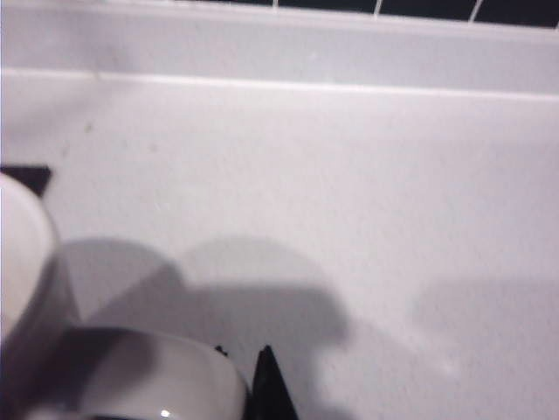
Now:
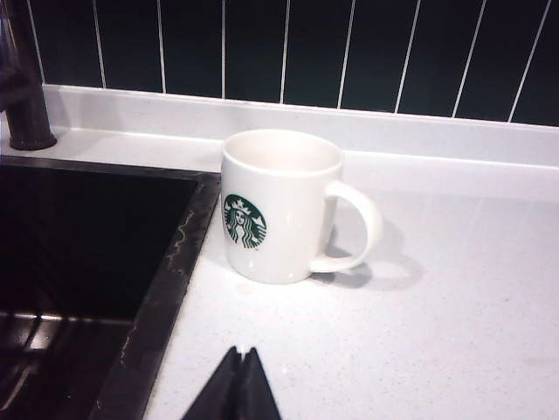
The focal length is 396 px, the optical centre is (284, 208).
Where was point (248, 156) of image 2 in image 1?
out of view
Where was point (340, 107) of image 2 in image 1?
[277, 4]
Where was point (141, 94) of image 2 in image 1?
out of view
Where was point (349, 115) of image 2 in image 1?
[293, 22]
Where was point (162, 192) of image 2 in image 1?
out of view
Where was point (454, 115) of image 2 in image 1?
[473, 18]
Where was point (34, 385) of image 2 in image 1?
out of view
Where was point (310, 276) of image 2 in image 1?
out of view
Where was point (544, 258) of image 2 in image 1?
out of view
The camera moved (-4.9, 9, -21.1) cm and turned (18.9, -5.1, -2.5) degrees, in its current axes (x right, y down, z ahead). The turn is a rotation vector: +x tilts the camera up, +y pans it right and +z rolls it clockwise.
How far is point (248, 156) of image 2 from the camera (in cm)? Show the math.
Same point in image 1: out of view, so can't triangulate
Depth by eye: about 29.9 cm
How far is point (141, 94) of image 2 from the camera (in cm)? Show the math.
Same point in image 1: out of view, so can't triangulate
Depth by eye: about 52.2 cm
